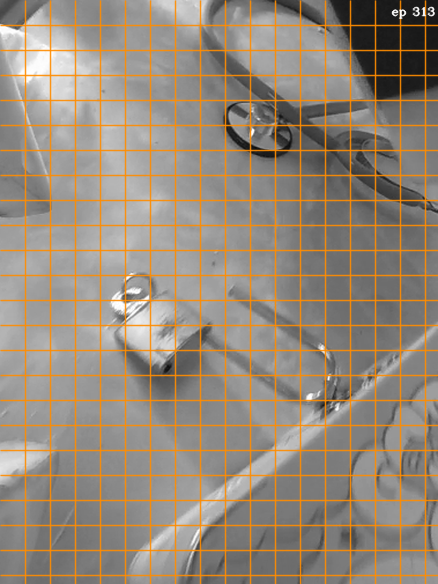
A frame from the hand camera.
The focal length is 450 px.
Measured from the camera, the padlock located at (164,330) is 0.17 m away.
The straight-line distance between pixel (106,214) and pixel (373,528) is 0.17 m.
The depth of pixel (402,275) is 0.27 m.
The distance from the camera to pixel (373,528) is 0.10 m.
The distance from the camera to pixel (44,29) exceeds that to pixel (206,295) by 0.06 m.
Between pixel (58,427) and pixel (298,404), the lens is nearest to pixel (58,427).
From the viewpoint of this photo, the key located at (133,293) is 0.20 m away.
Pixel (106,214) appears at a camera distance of 0.21 m.
